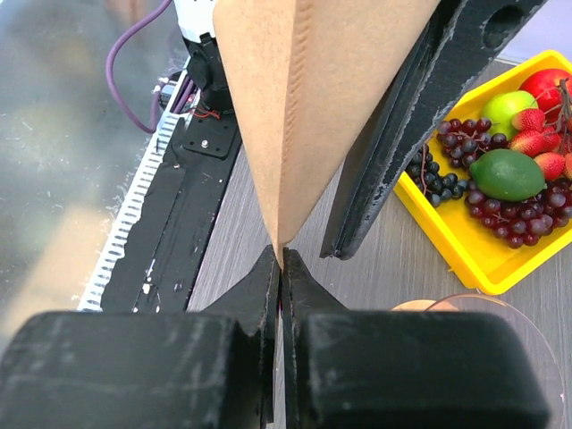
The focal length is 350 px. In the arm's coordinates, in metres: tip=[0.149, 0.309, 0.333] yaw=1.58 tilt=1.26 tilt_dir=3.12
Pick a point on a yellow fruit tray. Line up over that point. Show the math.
Yellow fruit tray: at (441, 222)
Where the gripper would land: (280, 256)
Gap right in the image ≈ 0.221 m
Gap up in the image ≈ 0.116 m
Image right, in the arm's axes = (cos(yaw), sin(yaw)) = (cos(1.58), sin(1.58)) = (-0.009, 1.000)
Image up, in the arm's axes = (-sin(yaw), cos(yaw)) = (-1.000, -0.009)
Move = gap right * image right + gap up * image up = 0.221 * (-0.009, 1.000) + 0.116 * (-1.000, -0.009) = (-0.118, 0.220) m
Target = tip + move = (0.149, 0.309) + (-0.118, 0.220) = (0.031, 0.529) m
Length of the move = sqrt((-0.118)^2 + 0.220^2) = 0.250 m
Lined up to begin with (within 0.02 m)? 0.250 >= 0.02, so no
